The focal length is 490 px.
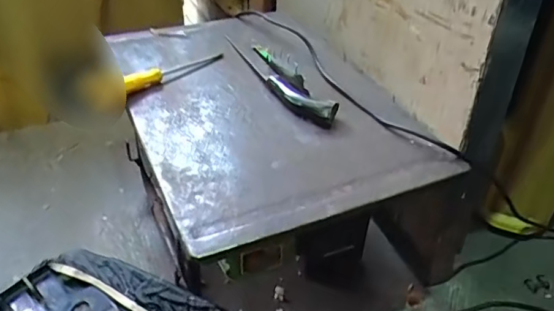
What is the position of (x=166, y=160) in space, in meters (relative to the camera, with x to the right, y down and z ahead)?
(-0.122, 0.005, 0.539)

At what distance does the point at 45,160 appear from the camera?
88.1 cm

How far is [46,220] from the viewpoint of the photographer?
78.0cm

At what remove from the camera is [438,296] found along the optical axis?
2.275 feet

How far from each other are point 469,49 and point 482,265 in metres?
0.392

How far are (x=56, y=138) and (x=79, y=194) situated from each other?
177 millimetres

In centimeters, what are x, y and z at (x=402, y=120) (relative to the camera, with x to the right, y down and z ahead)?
(15.2, -4.2, 59.0)

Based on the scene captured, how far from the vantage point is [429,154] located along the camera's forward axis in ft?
1.812

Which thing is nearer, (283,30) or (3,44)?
(283,30)

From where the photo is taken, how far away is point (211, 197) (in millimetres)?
495

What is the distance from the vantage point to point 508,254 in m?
0.757

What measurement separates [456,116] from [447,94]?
0.028 m

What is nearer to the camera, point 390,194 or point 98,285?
point 390,194

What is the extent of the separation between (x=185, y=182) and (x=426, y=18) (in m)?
0.315

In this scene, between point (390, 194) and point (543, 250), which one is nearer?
point (390, 194)

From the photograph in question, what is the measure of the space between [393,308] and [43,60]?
36.22 inches

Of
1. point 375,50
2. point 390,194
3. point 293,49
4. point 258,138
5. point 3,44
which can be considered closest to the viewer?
point 390,194

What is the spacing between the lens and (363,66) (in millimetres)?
703

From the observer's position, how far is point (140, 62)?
27.85 inches

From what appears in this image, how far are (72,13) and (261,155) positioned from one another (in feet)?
2.313

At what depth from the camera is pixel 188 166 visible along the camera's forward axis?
531 mm

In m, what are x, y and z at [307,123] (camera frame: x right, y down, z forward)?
(0.037, -0.039, 0.595)

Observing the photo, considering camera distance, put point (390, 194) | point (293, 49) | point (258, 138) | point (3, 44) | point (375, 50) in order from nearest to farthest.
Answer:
1. point (390, 194)
2. point (258, 138)
3. point (375, 50)
4. point (293, 49)
5. point (3, 44)
